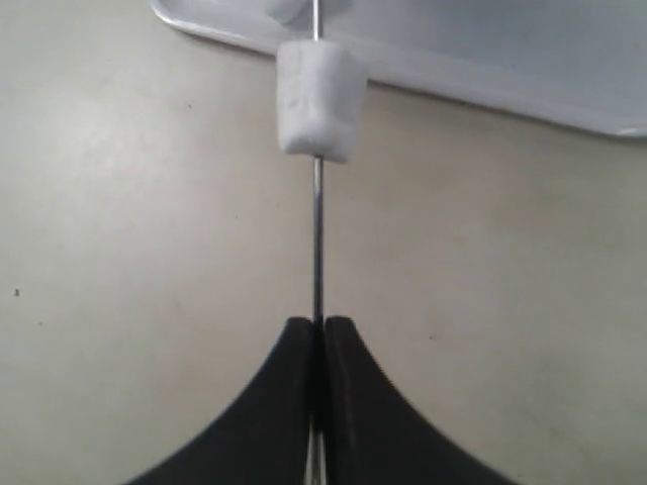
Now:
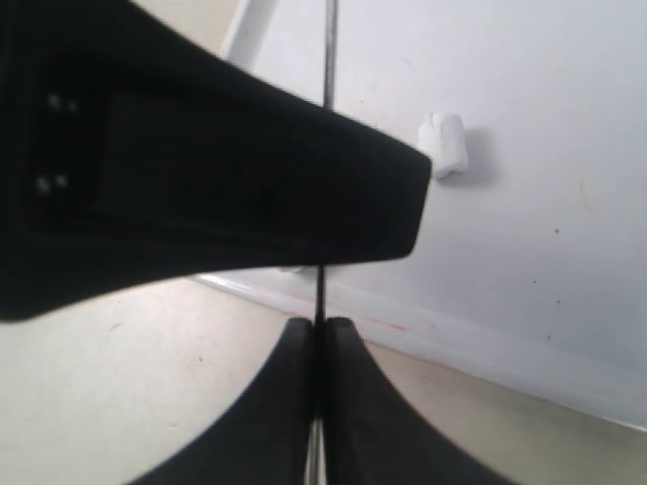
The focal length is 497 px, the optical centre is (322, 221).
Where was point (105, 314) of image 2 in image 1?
[93, 72]
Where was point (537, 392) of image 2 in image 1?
[495, 103]
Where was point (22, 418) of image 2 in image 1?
[18, 169]
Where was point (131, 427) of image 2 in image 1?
[126, 168]
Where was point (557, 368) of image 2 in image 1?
[515, 83]
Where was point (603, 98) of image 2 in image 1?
out of view
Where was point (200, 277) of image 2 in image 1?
[186, 27]
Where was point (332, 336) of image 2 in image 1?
on the gripper
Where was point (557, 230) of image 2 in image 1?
out of view
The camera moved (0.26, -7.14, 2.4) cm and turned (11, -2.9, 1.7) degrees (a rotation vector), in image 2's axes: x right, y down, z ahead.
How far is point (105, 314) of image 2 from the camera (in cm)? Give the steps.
In image 1: (93, 72)
Lens distortion: small
Corrected for the turn = (93, 72) rotated by (-11, 2.9, -1.7) degrees = (128, 180)
Parallax in y = 180 - 314 = -134 px
Pixels from centre = 180 - 221 = -41 px
Depth = (focal length * move down - pixels from centre * move ahead) / parallax = (497 * (-7.14) - (-41) * 2.4) / (-134) = (-3548.58 - (-98.4)) / (-134) = -3450.18 / (-134) = 25.7 cm
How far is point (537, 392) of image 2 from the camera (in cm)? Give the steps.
In image 1: (495, 103)
Lens distortion: small
Corrected for the turn = (495, 103) rotated by (-11, 2.9, -1.7) degrees = (516, 194)
Parallax in y = 194 - 392 = -198 px
Pixels from centre = 194 - 221 = -27 px
Depth = (focal length * move down - pixels from centre * move ahead) / parallax = (497 * (-7.14) - (-27) * 2.4) / (-198) = (-3548.58 - (-64.8)) / (-198) = -3483.78 / (-198) = 17.6 cm
